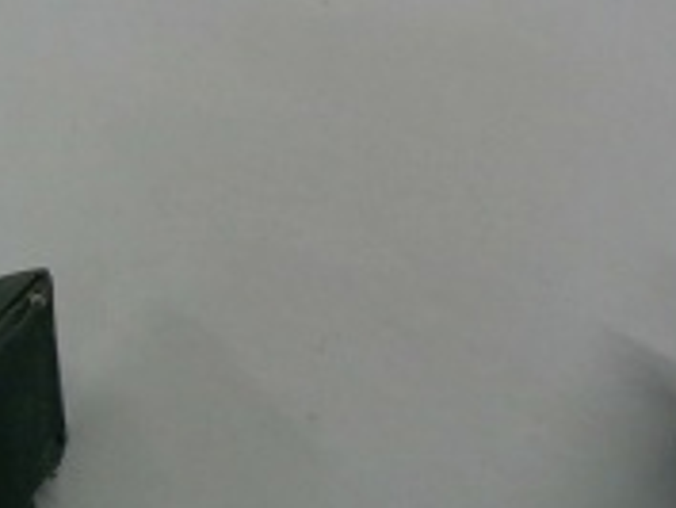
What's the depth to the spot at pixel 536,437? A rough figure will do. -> 0.11 meters.
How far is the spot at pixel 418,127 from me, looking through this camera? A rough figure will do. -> 0.13 meters.
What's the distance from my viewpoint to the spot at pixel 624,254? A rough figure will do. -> 0.12 meters.
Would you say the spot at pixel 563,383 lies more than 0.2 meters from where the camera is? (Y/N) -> N.
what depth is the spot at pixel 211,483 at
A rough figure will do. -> 0.10 meters.
